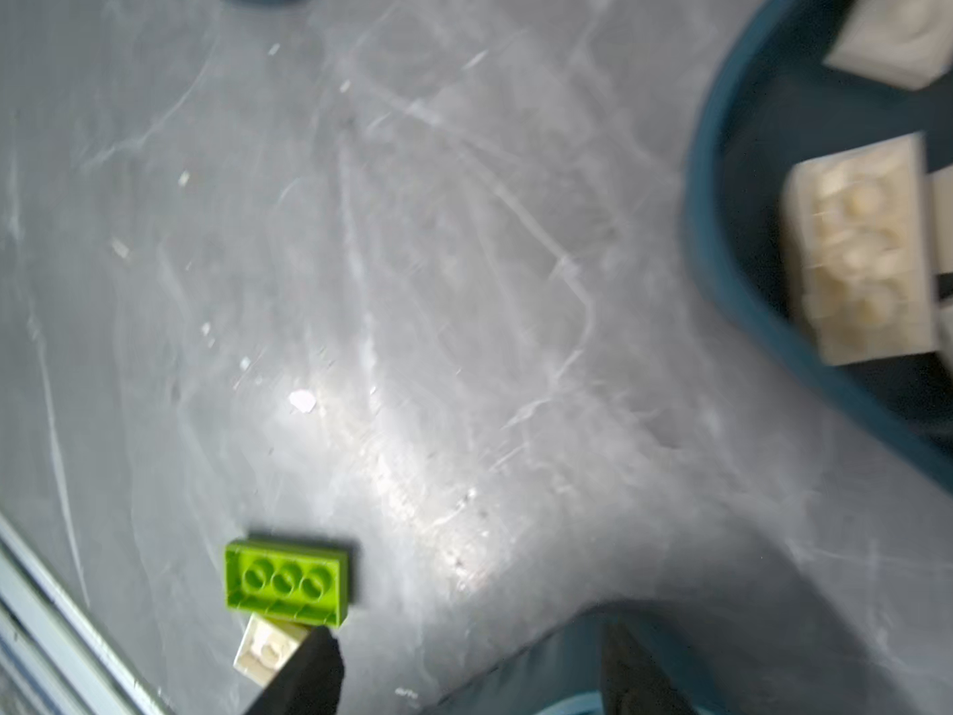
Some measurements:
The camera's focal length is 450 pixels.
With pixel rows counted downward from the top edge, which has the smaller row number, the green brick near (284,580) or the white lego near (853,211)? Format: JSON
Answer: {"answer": "the white lego"}
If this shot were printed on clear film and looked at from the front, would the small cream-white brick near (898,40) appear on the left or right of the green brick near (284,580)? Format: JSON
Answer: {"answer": "right"}
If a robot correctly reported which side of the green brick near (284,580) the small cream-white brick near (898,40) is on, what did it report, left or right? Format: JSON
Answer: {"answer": "right"}
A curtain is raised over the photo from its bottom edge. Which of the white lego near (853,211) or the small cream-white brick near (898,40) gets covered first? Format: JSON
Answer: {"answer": "the white lego"}
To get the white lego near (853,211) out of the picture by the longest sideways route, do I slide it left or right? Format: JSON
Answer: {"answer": "left"}
